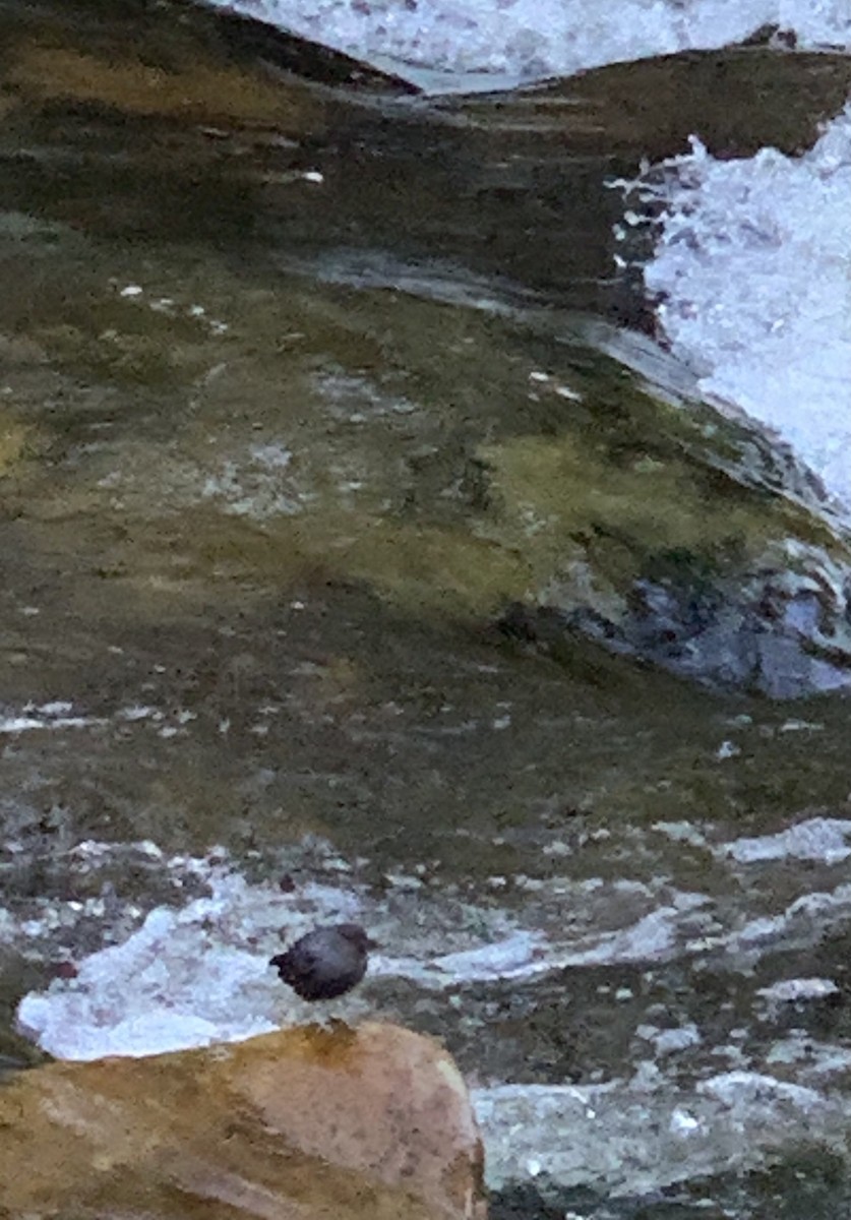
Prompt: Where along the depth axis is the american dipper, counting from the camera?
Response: 3.02 meters

